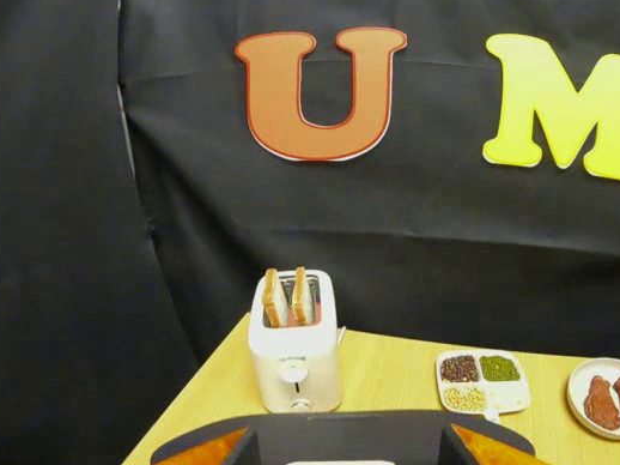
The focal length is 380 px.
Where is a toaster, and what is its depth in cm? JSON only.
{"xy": [295, 346], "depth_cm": 45.2}
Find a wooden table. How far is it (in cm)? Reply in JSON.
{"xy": [401, 369], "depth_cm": 63.1}
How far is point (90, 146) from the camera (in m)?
0.583
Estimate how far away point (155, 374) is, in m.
0.851
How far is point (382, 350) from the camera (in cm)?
68.0
